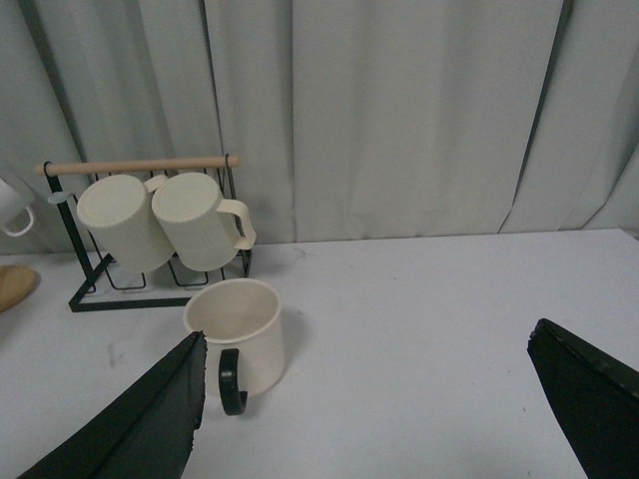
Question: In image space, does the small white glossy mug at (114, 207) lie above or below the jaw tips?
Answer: above

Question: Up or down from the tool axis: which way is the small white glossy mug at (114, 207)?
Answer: down

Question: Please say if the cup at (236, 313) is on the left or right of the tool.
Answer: left

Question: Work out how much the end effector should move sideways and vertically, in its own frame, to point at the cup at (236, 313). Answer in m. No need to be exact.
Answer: 0.10 m to the left, then 0.22 m down

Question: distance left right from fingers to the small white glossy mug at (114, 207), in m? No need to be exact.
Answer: 0.23 m to the left

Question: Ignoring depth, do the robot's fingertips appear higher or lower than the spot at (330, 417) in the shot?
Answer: higher

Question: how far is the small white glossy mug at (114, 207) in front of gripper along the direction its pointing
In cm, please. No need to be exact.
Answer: 31 cm

